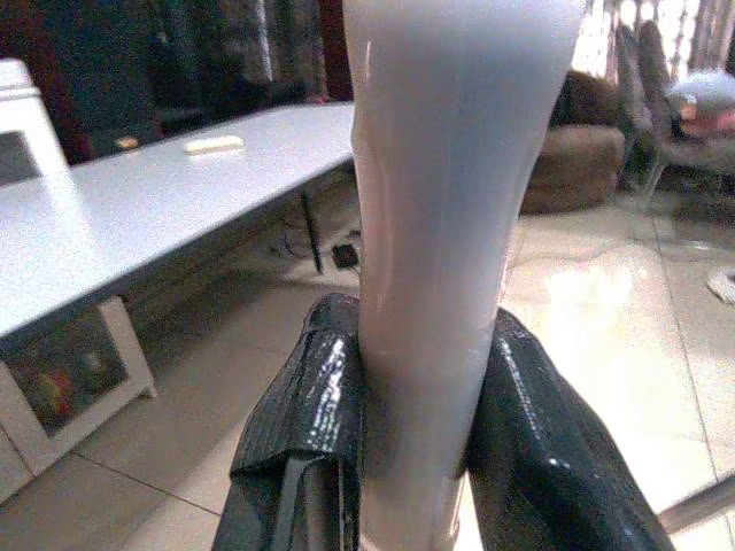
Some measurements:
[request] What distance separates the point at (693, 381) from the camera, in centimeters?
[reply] about 108.2 cm
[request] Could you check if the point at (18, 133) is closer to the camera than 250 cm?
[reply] yes
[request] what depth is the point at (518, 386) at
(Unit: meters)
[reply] about 0.068 m
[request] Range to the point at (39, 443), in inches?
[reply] about 40.2 in
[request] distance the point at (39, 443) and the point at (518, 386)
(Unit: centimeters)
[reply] about 126.3 cm
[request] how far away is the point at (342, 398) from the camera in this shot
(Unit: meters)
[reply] about 0.061 m
